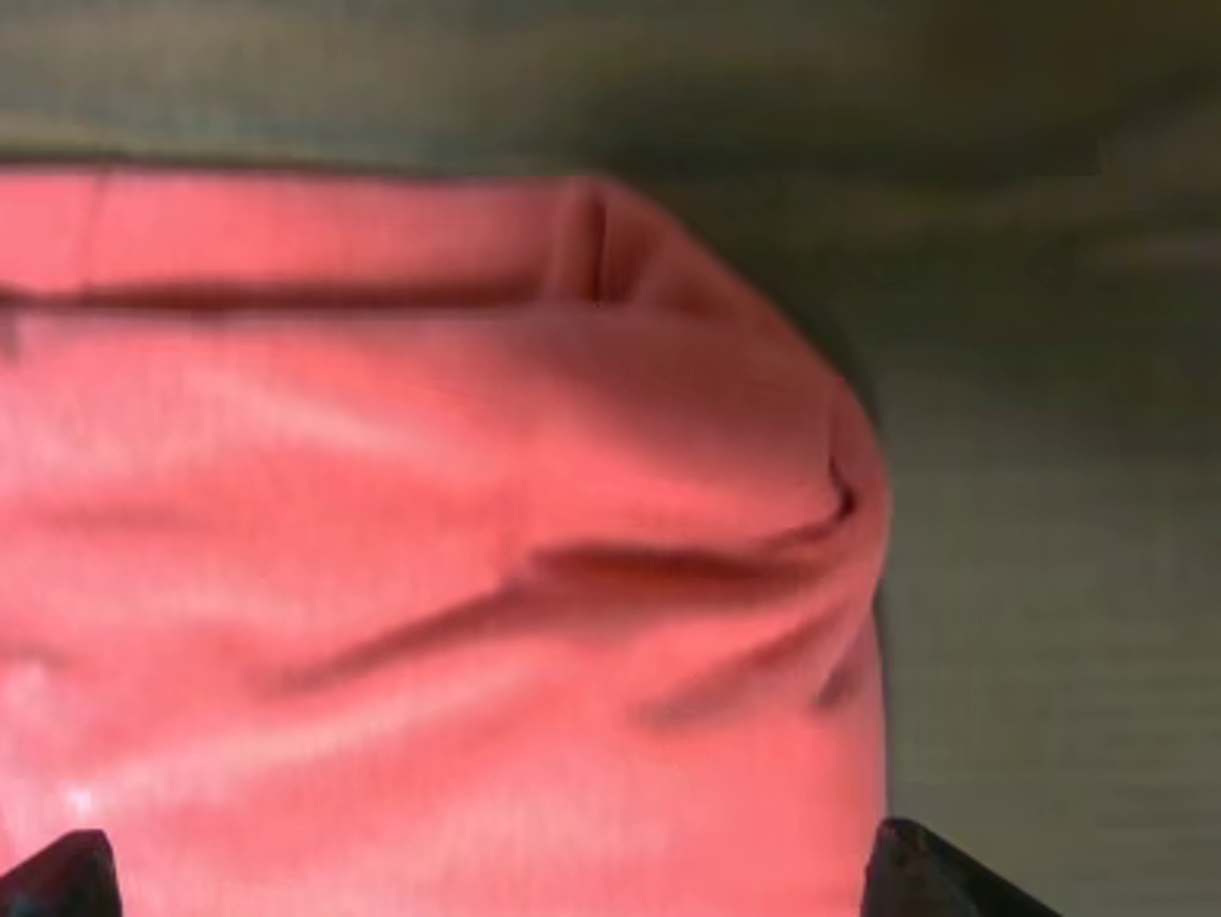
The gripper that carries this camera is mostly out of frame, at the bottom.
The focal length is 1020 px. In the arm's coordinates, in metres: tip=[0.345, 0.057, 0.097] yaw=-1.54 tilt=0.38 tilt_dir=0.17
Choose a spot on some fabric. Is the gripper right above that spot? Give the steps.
Fabric: at (274, 526)
Spot straight below the gripper: (516, 689)
Gap right in the image ≈ -0.047 m
Gap up in the image ≈ 0.031 m
Image right, in the arm's axes = (cos(yaw), sin(yaw)) = (cos(-1.54), sin(-1.54)) = (0.031, -1.000)
Image up, in the arm's axes = (-sin(yaw), cos(yaw)) = (1.000, 0.031)
Move = gap right × image right + gap up × image up = -0.047 × (0.031, -1.000) + 0.031 × (1.000, 0.031) = (0.030, 0.048) m
Goal = tip + move = (0.345, 0.057) + (0.030, 0.048) = (0.375, 0.105) m
Length of the move = √(0.030² + 0.048²) = 0.057 m
Lined up (within 0.02 m)? 0.057 ≥ 0.02, so no
